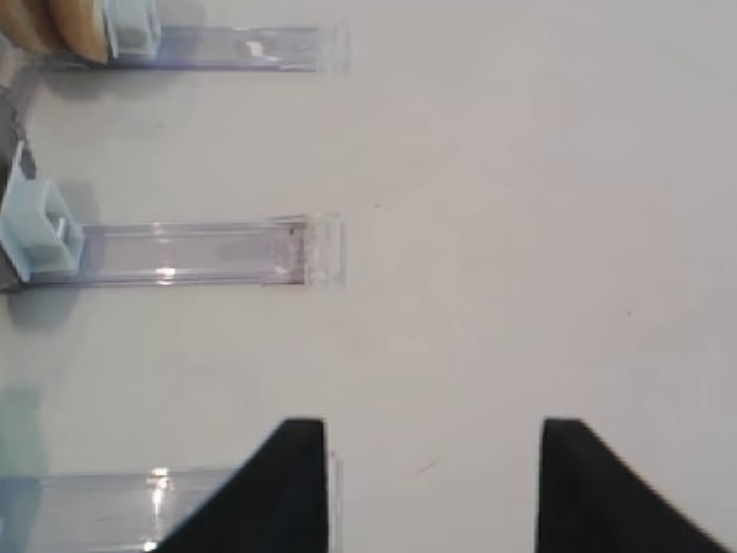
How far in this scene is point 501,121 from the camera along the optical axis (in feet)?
1.42

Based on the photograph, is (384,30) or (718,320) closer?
(718,320)

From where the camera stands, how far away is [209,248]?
0.38 m

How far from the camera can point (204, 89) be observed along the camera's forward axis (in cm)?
44.0

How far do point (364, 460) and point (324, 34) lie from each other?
0.25 metres

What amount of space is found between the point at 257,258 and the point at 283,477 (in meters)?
0.28

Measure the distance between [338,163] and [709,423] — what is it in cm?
20.3

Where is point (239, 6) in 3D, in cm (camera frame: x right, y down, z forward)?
(-7.0, -14.8, 48.5)

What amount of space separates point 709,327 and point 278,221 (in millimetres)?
192

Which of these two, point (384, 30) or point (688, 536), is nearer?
point (688, 536)

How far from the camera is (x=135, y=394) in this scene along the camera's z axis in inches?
13.01

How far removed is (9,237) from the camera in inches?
12.93

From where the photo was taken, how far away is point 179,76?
445 millimetres

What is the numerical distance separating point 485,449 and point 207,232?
0.507 ft

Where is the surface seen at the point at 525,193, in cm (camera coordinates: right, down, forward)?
(7.4, -3.9, 40.2)

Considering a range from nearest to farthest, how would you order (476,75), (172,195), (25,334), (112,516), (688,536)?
(688,536)
(112,516)
(25,334)
(172,195)
(476,75)

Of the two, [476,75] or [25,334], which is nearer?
[25,334]

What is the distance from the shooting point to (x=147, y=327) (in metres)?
0.35

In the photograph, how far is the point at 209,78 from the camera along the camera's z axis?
17.54 inches

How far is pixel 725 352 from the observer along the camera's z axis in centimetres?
34.7

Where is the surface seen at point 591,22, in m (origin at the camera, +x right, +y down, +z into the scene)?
(0.127, -0.145, 0.488)

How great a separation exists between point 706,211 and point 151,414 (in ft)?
0.86

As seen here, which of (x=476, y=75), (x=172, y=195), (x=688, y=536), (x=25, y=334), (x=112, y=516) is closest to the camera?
(x=688, y=536)
